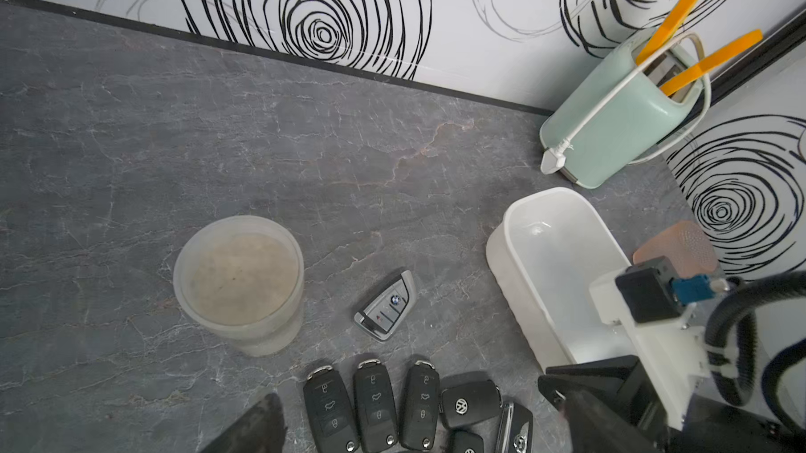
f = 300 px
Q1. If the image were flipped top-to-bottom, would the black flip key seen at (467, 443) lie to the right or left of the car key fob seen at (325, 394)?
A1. right

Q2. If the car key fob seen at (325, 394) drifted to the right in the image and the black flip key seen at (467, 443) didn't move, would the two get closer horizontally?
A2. yes

